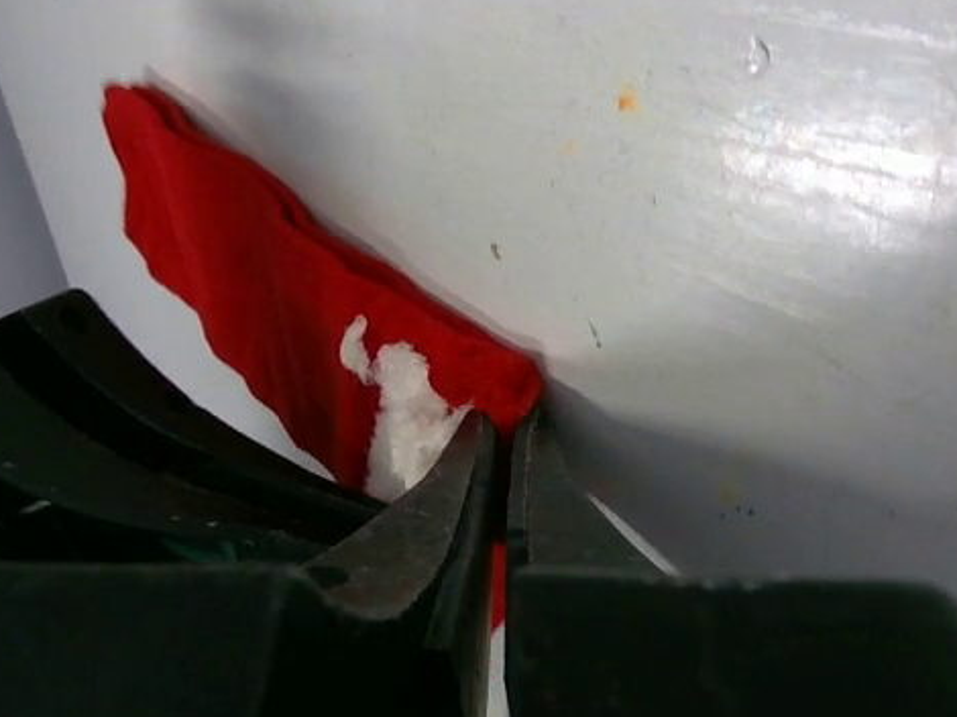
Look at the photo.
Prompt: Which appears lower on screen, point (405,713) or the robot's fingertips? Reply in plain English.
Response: In the photo, point (405,713) appears lower than the robot's fingertips.

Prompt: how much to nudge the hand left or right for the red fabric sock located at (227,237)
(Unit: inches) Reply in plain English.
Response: Maybe 3.1 inches left.

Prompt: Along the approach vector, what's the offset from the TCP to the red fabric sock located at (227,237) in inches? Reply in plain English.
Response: 3.0 inches from the fingertips.

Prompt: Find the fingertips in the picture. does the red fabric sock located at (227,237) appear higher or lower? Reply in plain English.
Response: In the picture, the red fabric sock located at (227,237) appears higher than the fingertips.

